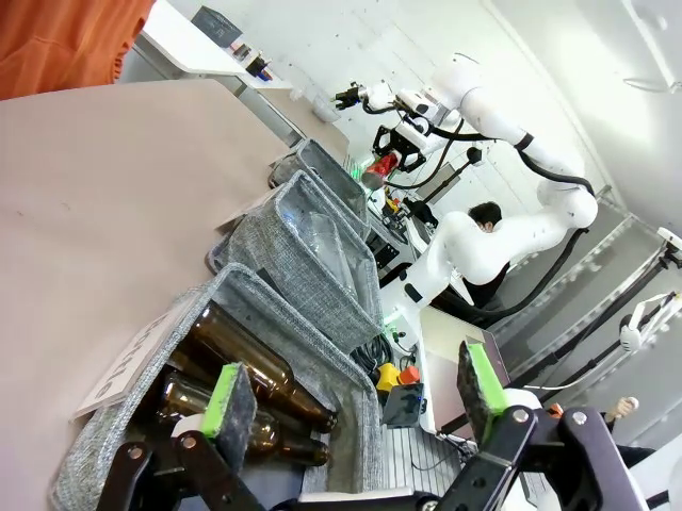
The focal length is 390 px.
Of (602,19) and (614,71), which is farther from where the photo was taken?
(614,71)

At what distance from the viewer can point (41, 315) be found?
9.41 inches

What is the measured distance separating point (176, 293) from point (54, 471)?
23.6cm

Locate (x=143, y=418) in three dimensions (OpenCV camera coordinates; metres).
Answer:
(-0.144, 0.115, 0.241)

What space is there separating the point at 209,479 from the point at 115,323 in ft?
0.91

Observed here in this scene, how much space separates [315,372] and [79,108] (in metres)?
0.49

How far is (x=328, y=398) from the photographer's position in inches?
16.88

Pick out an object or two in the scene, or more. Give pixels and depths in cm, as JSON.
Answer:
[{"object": "Bottle basket", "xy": [278, 309], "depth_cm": 39.5}]

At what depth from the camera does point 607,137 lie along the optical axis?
2.69m

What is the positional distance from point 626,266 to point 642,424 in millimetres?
1440

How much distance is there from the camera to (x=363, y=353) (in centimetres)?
88.1

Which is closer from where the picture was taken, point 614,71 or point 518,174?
point 614,71

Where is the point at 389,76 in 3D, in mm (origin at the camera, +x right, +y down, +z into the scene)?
(430, -1641, 3124)

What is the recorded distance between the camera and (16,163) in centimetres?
29.1

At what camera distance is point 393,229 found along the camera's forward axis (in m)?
2.14

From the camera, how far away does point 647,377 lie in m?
2.13

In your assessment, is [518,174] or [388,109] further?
[518,174]

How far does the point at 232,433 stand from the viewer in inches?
4.20
